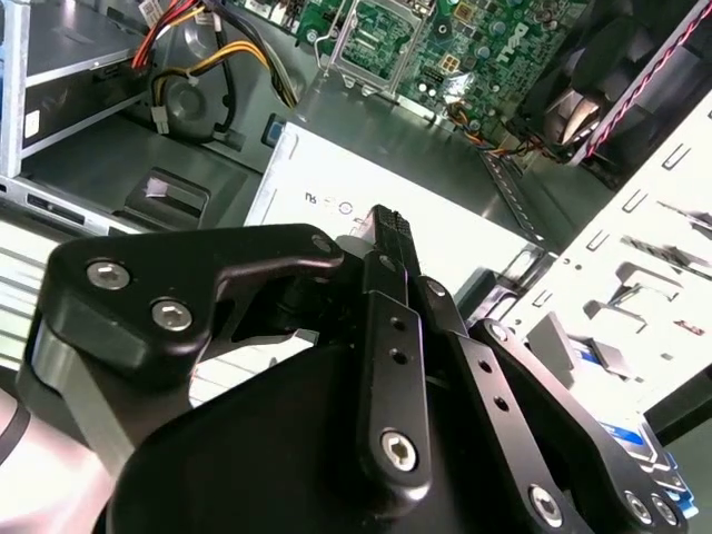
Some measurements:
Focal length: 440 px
Which one is deeper in the image, the spot at column 645, row 227 or the spot at column 150, row 379? The spot at column 645, row 227.
Which one is deeper in the image, the spot at column 395, row 119 or the spot at column 201, row 219? The spot at column 395, row 119.
Which one is deeper in the image, the spot at column 533, row 33 or the spot at column 280, row 127? The spot at column 280, row 127.
What is the distance between the camera and the spot at column 156, row 152 (inches)? Approx. 12.5 inches.
Let me check the distance from the spot at column 156, row 152 to the spot at column 645, row 227. Measure in inches. Approx. 15.8 inches.
Give an estimate of the distance between the spot at column 150, row 379 and the spot at column 533, row 33. Measure in inches. Approx. 12.6 inches.
